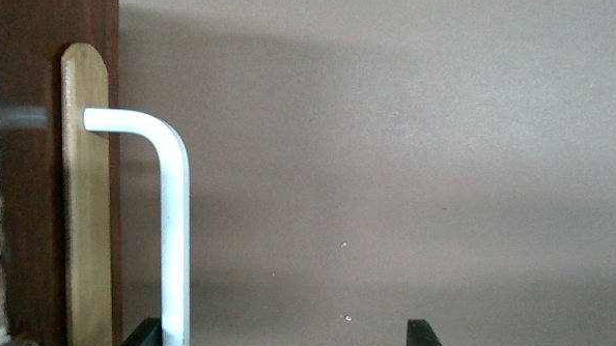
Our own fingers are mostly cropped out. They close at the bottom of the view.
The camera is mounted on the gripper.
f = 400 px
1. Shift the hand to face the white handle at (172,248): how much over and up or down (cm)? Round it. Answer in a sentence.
To point right at the white handle at (172,248), I need to shift 4 centimetres to the left and 5 centimetres up.
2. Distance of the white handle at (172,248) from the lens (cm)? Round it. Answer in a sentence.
The z-distance from the camera to the white handle at (172,248) is 13 centimetres.
